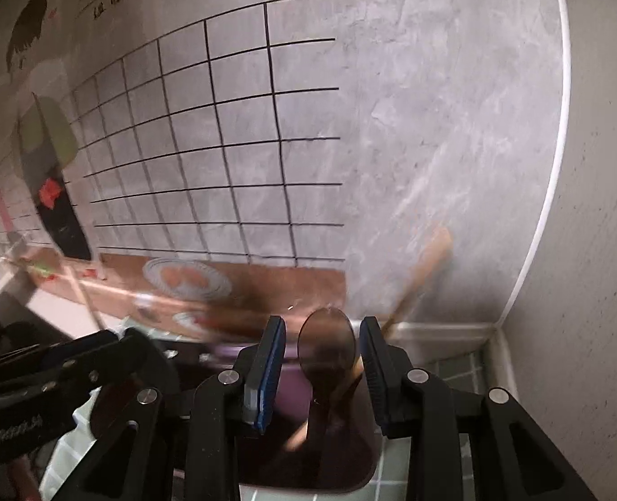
Prompt: Taking the spot at (x=390, y=67) as the reference, how far behind it is the spot at (x=226, y=274) in depth?
[1] 12.0 centimeters [2] 7.8 centimeters
Response: [1]

Prompt: In the actual world, the spot at (x=390, y=67) is how far from the spot at (x=221, y=53)?
[1] 20.8 centimeters [2] 10.0 centimeters
Response: [2]

Prompt: I'd like the distance from the camera to the spot at (x=221, y=53).
[1] 20.0 centimeters [2] 13.1 centimeters
Response: [2]

Prompt: Say the depth of the spot at (x=496, y=409).
[1] 3.7 centimeters [2] 5.5 centimeters [3] 8.1 centimeters [4] 11.8 centimeters
Response: [2]

Prompt: How far is the spot at (x=437, y=120) to the spot at (x=319, y=393)?
[1] 9.9 centimeters [2] 31.9 centimeters [3] 17.7 centimeters
Response: [3]

Prompt: I want to know how far the spot at (x=437, y=120) is from the camera.
[1] 13.1 centimeters [2] 7.0 centimeters [3] 24.6 centimeters
Response: [1]

